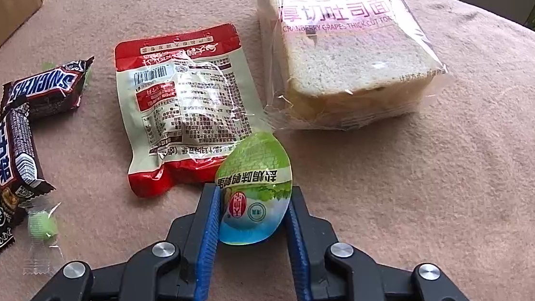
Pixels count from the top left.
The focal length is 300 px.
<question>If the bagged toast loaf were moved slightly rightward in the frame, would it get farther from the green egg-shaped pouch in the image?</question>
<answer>yes</answer>
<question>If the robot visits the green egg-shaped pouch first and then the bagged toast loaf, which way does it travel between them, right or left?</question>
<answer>right</answer>
